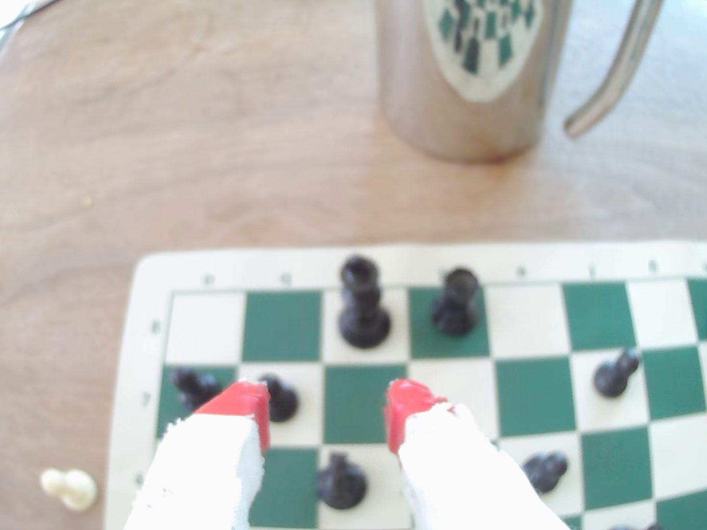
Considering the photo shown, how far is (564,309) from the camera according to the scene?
10.72 inches

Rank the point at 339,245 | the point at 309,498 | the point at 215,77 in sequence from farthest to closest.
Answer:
the point at 215,77, the point at 339,245, the point at 309,498

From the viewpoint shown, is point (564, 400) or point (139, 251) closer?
point (564, 400)

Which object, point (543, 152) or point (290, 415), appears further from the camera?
point (543, 152)

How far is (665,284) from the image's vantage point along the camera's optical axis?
0.27 metres

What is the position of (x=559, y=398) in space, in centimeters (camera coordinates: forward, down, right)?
(25.1, 5.9, 9.3)

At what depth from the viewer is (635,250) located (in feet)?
0.94

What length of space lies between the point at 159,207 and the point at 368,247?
118mm

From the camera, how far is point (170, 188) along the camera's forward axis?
0.33 metres

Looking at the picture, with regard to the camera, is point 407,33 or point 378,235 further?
point 378,235

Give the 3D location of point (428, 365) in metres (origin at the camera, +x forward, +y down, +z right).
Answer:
(0.264, 0.044, 0.033)

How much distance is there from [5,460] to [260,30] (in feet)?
1.06

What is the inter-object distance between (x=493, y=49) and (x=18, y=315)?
28.1 cm

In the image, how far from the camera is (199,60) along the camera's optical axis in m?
0.38

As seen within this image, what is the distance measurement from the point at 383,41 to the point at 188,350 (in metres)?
0.18

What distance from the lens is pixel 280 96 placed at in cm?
35.6

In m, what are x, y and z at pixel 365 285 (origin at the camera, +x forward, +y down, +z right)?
(0.231, 0.008, 0.004)

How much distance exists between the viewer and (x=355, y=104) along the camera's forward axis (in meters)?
0.35

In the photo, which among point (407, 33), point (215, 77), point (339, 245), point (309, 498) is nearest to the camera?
point (309, 498)

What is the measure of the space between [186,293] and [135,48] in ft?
0.73

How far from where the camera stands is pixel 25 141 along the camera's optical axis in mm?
360

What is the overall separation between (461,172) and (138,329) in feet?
0.61

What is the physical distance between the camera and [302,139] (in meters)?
0.34
